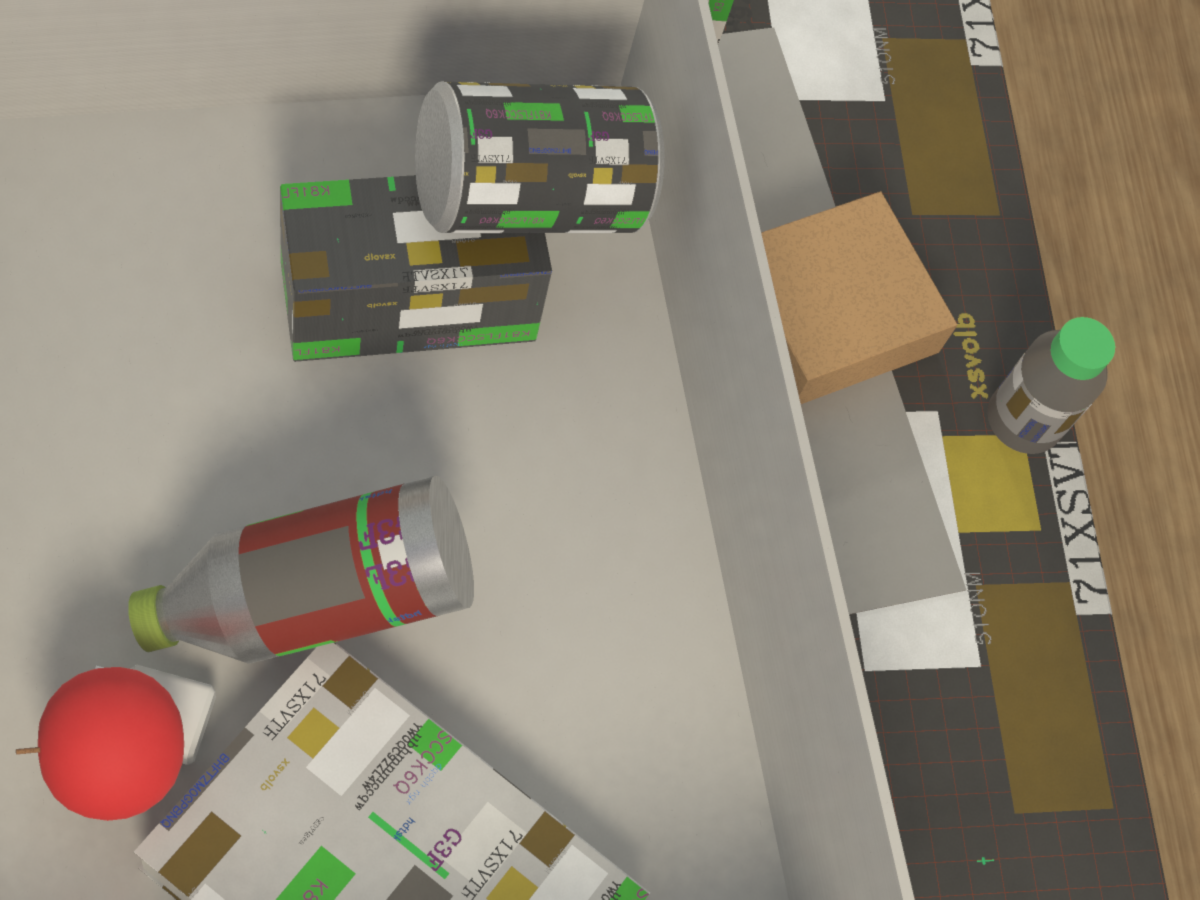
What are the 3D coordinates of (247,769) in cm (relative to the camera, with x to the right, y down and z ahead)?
(-16.4, 14.8, 91.0)

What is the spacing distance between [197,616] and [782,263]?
0.374m

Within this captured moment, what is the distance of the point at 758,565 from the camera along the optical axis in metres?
0.956

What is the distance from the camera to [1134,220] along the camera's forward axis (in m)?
2.074

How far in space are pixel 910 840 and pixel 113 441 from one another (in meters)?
0.453

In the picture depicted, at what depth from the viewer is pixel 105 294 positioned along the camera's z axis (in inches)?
40.79

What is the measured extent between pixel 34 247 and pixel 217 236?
0.314 ft

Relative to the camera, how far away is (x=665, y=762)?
97.8 centimetres

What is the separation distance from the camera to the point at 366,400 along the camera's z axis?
3.392 ft

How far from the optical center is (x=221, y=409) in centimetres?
101.9

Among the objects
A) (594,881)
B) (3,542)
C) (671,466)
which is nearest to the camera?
(594,881)

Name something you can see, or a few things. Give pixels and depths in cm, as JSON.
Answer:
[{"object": "box", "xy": [400, 274], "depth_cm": 98.3}]

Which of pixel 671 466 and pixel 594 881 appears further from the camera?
pixel 671 466

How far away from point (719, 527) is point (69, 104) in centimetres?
42.2

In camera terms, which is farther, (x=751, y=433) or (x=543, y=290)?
(x=543, y=290)

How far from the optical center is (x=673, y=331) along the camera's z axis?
3.528 feet

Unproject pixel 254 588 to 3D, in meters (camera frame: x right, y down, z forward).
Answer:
(-0.159, 0.064, 0.899)

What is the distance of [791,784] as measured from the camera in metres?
0.936
